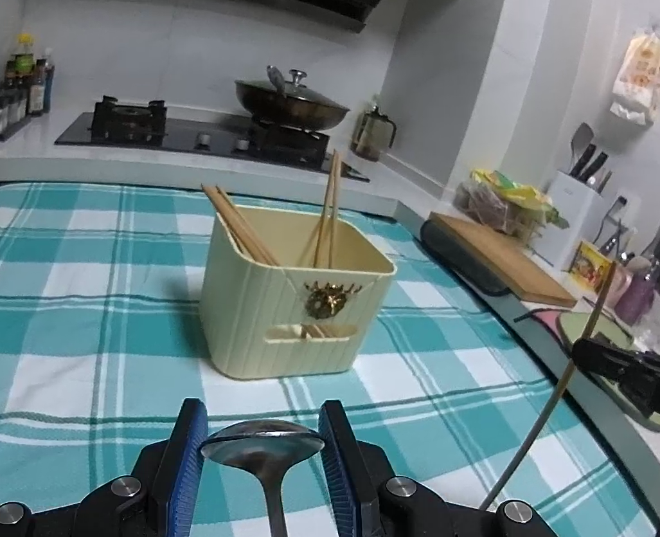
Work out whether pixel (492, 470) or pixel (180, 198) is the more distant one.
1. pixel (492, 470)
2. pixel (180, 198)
2. pixel (180, 198)
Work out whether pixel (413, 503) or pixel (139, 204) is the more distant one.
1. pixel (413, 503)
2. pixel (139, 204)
2. pixel (139, 204)
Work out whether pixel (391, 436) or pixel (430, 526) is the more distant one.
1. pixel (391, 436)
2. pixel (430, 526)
1. pixel (391, 436)
